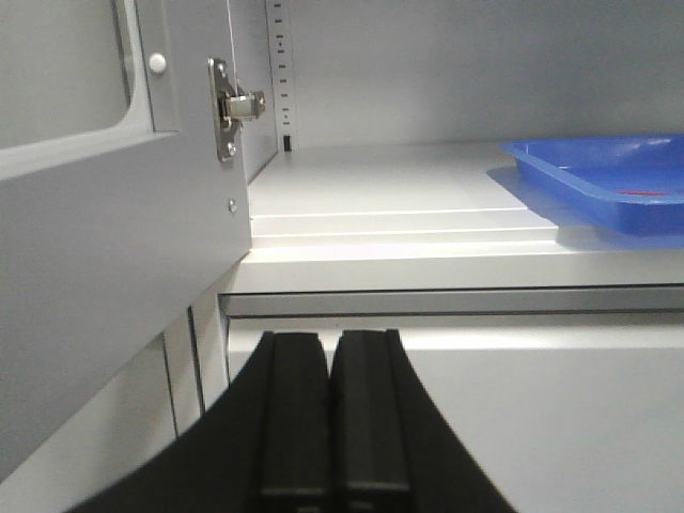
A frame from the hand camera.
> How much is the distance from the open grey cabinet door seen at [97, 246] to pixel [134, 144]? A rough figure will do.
Approx. 48 millimetres
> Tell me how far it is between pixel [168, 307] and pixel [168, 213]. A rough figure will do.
Approx. 44 millimetres
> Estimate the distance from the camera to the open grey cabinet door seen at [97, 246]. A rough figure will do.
Approx. 193 millimetres
